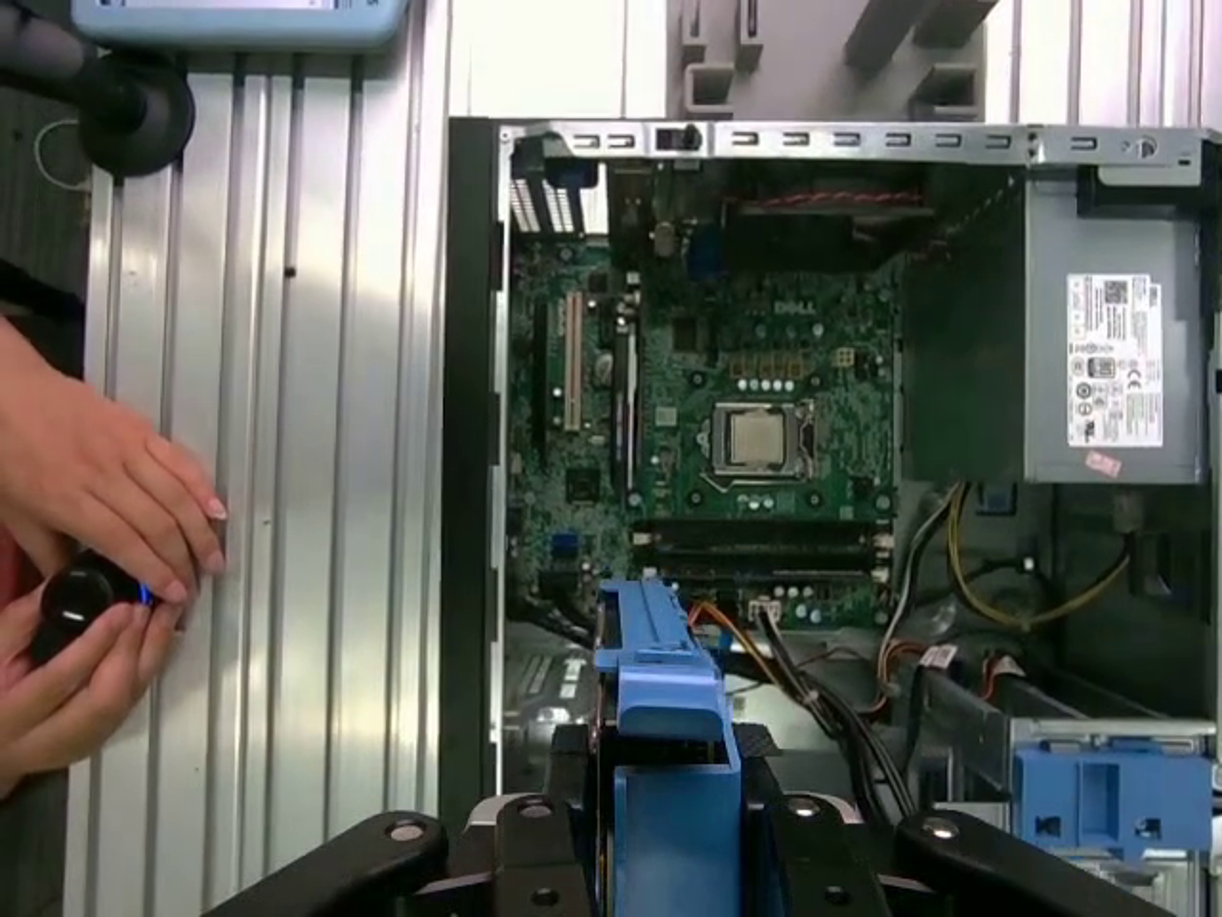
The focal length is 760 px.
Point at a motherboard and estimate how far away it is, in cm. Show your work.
Pixel: (701, 421)
Edge pixels: (685, 597), (712, 277)
Size in pixels = sqrt((712 - 685)^2 + (597 - 277)^2) = 321 px
Physical size ≈ 20.3 cm
Depth = focal length * physical size / size in pixels = 760 * 20.3 / 321 = 48.1 cm
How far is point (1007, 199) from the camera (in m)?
0.357
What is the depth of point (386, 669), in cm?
50.0
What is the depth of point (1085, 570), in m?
0.451
